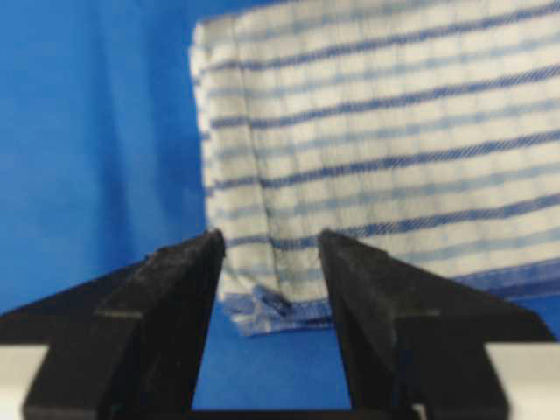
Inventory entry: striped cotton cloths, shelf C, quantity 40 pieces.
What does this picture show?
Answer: Two dark gripper fingers reach toward a white cloth with blue stripes lying on a blue surface.
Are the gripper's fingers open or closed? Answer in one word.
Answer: Open
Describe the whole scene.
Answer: A pale striped cloth lies on a plain blue surface and runs out of view on the right. Two dark gripper fingers come in from the bottom of the picture, with their tips over the cloth's lower left part.
When you look at this picture and think about how far things are from the camera, which would you say is nearer, the surface at 458,129 or the surface at 435,388?
Answer: The surface at 435,388, it seems.
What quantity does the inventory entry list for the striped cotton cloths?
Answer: 40 pieces
Can you tell how far the towel at 376,149 is from the camera? Roughly is fine.
Answer: About 0.23 m from the camera.
